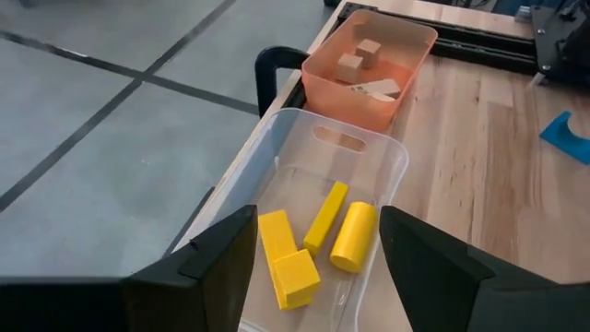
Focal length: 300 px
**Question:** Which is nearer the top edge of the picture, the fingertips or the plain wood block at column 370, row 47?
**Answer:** The plain wood block at column 370, row 47

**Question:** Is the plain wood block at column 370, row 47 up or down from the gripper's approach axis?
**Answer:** Up

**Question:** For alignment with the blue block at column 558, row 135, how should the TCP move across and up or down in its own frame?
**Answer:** 319 mm to the right, 32 mm down

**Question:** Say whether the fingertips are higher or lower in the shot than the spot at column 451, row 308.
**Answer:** Higher

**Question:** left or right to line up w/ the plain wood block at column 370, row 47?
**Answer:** Right

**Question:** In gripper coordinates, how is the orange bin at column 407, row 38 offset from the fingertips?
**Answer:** 156 mm to the right, 88 mm up, 395 mm forward

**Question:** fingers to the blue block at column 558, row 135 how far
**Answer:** 420 mm

